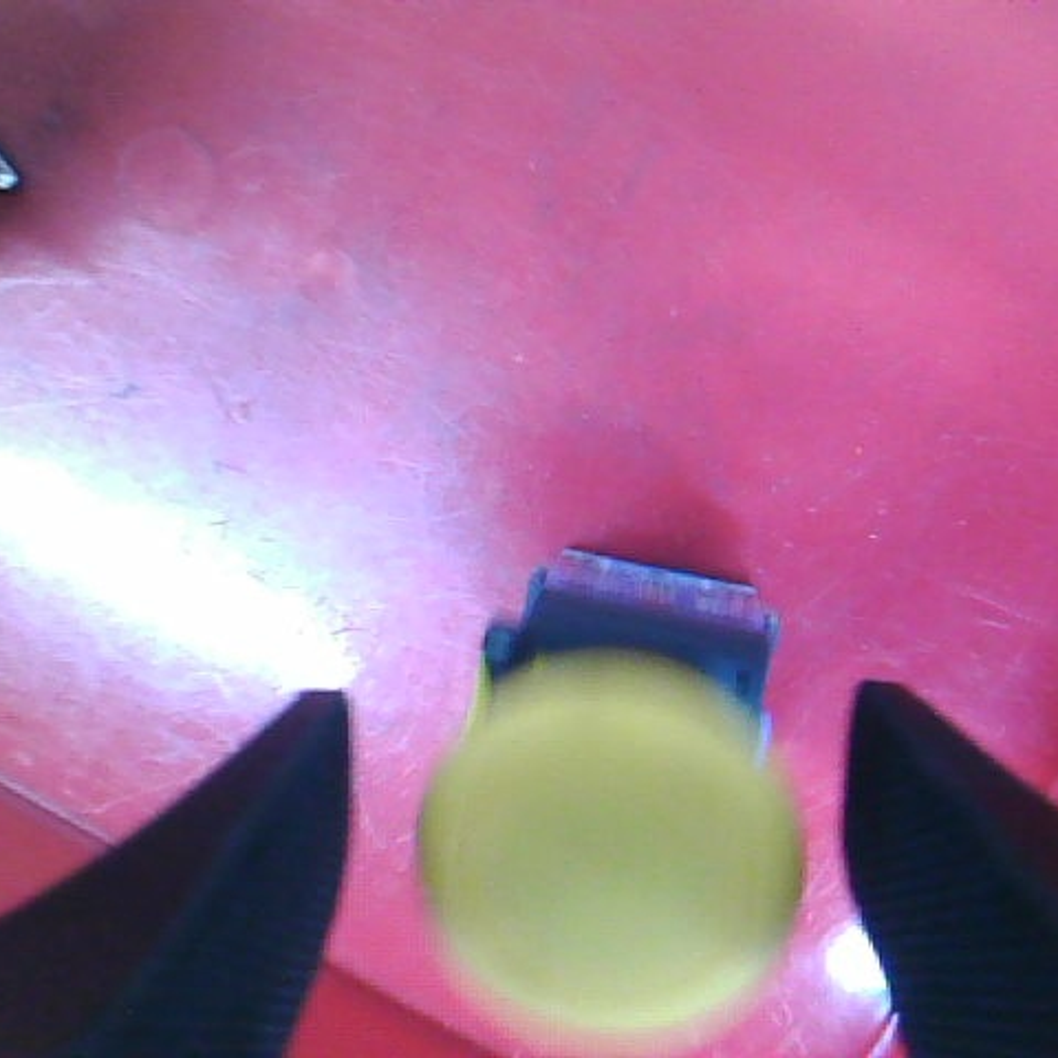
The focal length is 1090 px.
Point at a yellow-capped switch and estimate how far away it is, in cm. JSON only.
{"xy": [613, 838], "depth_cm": 10.8}
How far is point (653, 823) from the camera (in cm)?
10.8
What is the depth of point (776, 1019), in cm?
19.2
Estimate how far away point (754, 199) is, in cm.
17.2
